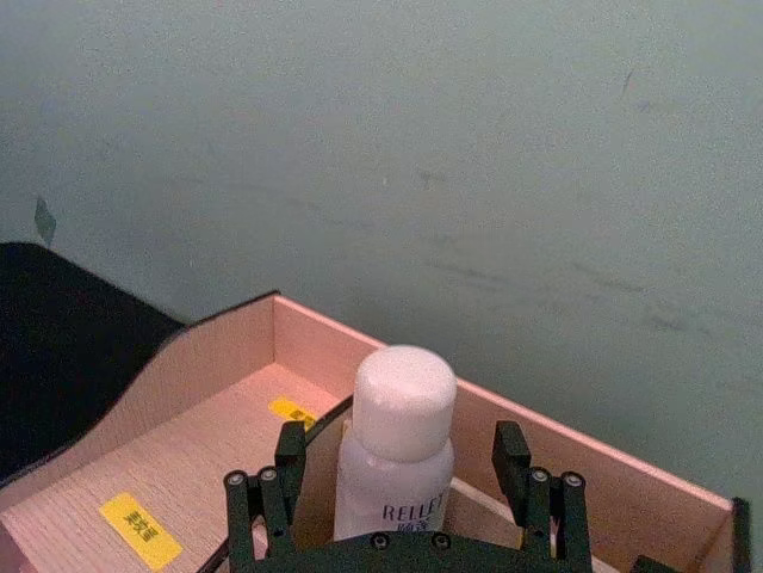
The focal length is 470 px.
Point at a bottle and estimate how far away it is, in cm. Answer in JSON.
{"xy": [396, 450], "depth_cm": 15.6}
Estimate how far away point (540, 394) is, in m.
0.322
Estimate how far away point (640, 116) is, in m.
0.237
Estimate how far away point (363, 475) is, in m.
0.164
